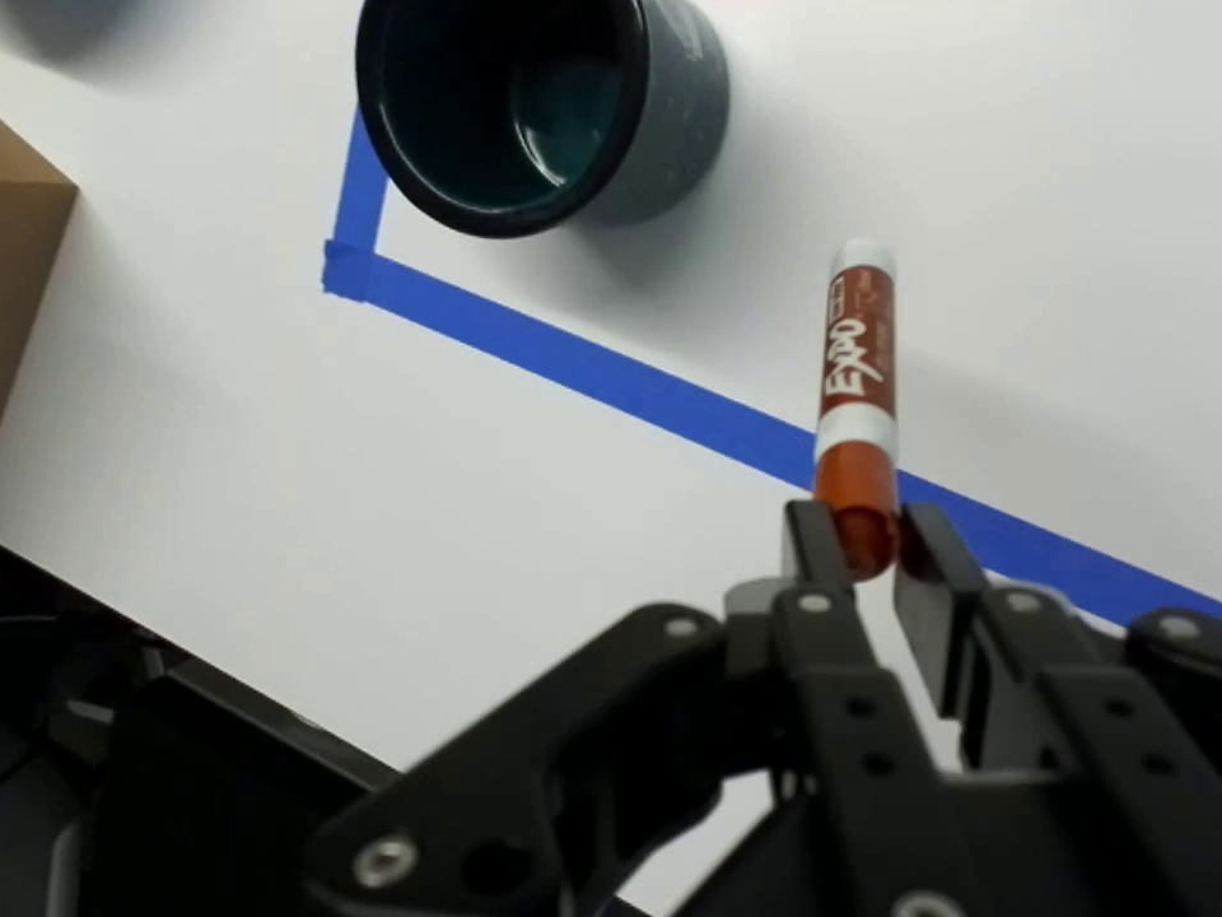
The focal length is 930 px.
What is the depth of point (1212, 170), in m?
0.307
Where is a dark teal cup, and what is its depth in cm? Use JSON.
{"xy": [545, 106], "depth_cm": 37.0}
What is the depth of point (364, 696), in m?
0.506
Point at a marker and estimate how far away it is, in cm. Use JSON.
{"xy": [856, 441], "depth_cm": 19.1}
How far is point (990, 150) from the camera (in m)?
0.330
